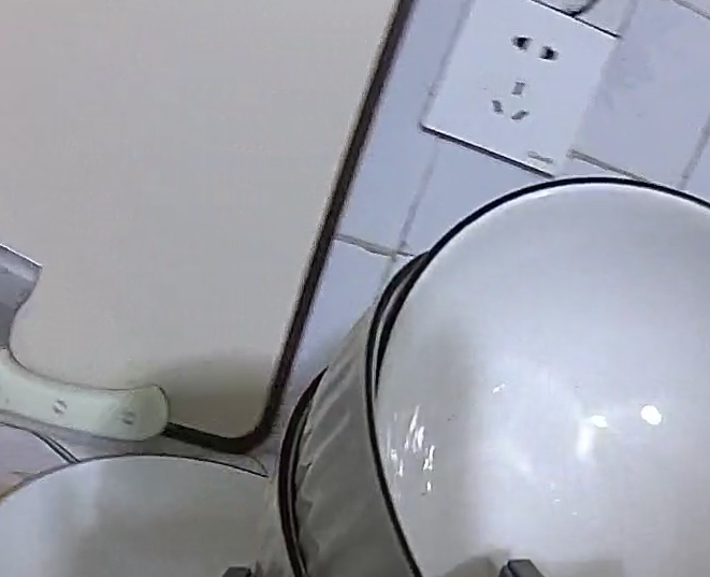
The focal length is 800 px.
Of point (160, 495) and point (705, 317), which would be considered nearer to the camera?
point (705, 317)

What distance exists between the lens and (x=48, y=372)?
453mm

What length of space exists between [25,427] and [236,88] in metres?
0.22

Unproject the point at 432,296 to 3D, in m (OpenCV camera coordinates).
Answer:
(0.015, 0.001, 0.161)

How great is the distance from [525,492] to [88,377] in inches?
13.24

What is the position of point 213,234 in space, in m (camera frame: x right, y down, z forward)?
(-0.078, -0.031, 0.440)

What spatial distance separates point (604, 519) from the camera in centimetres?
18.6

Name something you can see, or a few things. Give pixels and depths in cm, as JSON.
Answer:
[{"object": "wall socket", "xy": [518, 80], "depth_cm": 44.7}, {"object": "cutting board", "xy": [163, 90], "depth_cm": 41.6}, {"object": "white plate", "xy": [110, 531], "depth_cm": 34.6}]

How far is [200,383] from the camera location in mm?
461

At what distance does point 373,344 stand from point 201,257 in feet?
1.06

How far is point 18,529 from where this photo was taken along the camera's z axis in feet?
1.00

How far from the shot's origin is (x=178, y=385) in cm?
46.1

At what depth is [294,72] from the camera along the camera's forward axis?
1.368 ft

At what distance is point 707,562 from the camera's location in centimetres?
17.6

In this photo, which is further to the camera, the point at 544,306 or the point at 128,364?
the point at 128,364

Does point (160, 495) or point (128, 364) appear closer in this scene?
point (160, 495)

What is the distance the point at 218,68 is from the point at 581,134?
21.5 cm

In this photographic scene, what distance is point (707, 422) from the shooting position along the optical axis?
0.18 metres
